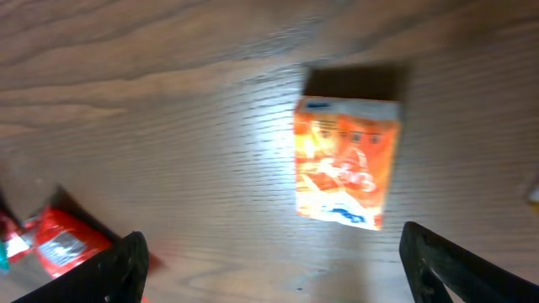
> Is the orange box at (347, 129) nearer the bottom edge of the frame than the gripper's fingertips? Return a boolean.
false
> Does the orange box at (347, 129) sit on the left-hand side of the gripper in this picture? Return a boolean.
false
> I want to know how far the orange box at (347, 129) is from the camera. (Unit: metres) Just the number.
0.131
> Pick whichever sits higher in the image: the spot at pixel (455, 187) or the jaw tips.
the spot at pixel (455, 187)
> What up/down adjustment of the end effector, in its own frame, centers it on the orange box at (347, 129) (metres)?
up by 0.026
